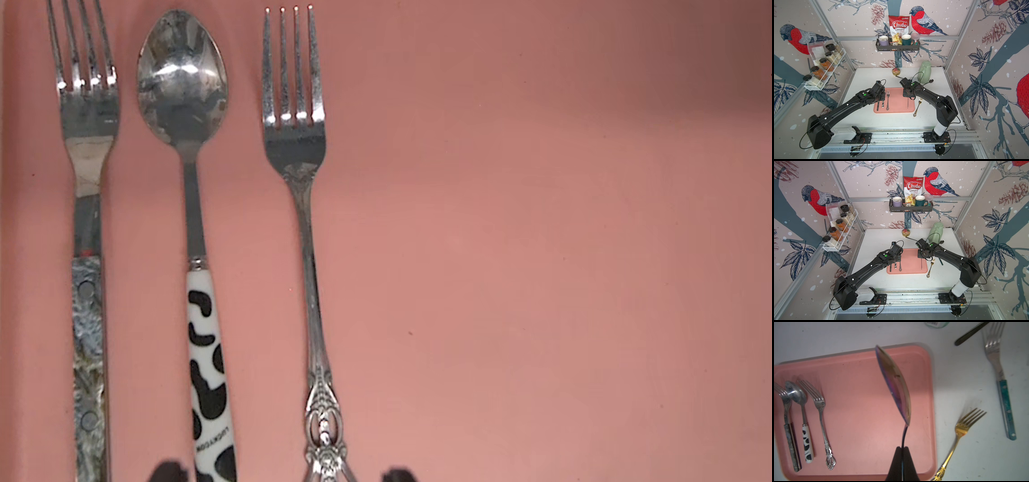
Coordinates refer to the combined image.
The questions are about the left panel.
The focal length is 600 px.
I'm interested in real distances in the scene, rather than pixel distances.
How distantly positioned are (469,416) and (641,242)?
0.354 feet

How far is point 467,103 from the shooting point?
27.9 centimetres

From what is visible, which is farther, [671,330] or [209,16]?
[671,330]

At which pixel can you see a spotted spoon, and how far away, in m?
(185, 85), 0.232 m

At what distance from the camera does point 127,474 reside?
237 mm

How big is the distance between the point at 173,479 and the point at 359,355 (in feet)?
0.56

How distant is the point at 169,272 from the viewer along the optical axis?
24.3 cm

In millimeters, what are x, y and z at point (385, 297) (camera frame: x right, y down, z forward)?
(-2, 21, 266)

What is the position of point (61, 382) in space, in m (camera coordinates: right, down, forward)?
(-0.128, 0.052, 0.231)

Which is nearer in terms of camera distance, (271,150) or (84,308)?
(84,308)

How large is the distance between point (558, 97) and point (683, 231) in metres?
0.08

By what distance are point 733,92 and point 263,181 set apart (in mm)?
229

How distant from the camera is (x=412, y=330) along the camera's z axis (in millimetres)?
269

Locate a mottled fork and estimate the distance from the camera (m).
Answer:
(88,350), 0.226 m

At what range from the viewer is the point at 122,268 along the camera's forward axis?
0.782ft

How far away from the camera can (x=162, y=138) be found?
0.788 feet

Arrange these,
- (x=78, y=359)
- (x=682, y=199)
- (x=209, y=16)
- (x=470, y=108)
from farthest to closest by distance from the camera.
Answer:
1. (x=682, y=199)
2. (x=470, y=108)
3. (x=209, y=16)
4. (x=78, y=359)

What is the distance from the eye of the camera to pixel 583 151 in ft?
0.96

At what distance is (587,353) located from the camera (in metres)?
0.29
